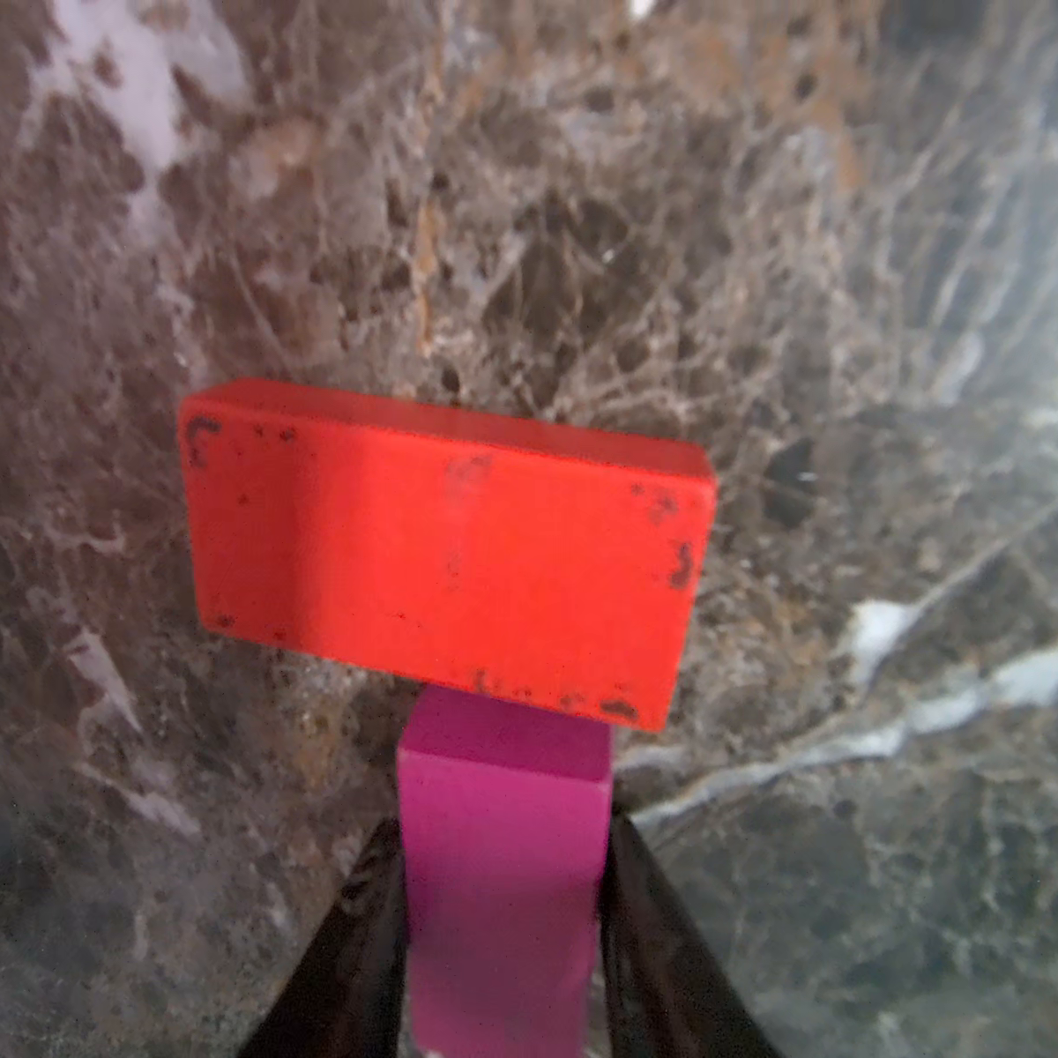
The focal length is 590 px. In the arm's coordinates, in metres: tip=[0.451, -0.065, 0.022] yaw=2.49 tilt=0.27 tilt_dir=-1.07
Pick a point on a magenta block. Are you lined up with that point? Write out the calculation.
Magenta block: at (508, 787)
Spot straight below the gripper: (504, 848)
Gap right in the image: about 0.003 m
Gap up in the image: about 0.021 m
Image right, in the arm's axes = (cos(yaw), sin(yaw)) = (cos(2.49), sin(2.49)) = (-0.795, 0.606)
Image up, in the arm's axes = (-sin(yaw), cos(yaw)) = (-0.606, -0.795)
Move = gap right * image right + gap up * image up = 0.003 * (-0.795, 0.606) + 0.021 * (-0.606, -0.795) = (-0.015, -0.015) m
Goal = tip + move = (0.451, -0.065) + (-0.015, -0.015) = (0.436, -0.080) m
Distance to move = sqrt((-0.015)^2 + (-0.015)^2) = 0.021 m
Lined up (within 0.02 m)? 0.021 >= 0.02, so no
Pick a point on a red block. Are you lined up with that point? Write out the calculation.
Red block: at (444, 547)
Spot straight below the gripper: (504, 848)
Gap right in the image: about -0.005 m
Gap up in the image: about 0.053 m
Image right, in the arm's axes = (cos(yaw), sin(yaw)) = (cos(2.49), sin(2.49)) = (-0.795, 0.606)
Image up, in the arm's axes = (-sin(yaw), cos(yaw)) = (-0.606, -0.795)
Move = gap right * image right + gap up * image up = -0.005 * (-0.795, 0.606) + 0.053 * (-0.606, -0.795) = (-0.028, -0.045) m
Goal = tip + move = (0.451, -0.065) + (-0.028, -0.045) = (0.423, -0.110) m
Distance to move = sqrt((-0.028)^2 + (-0.045)^2) = 0.053 m
Lined up (within 0.02 m)? 0.053 >= 0.02, so no
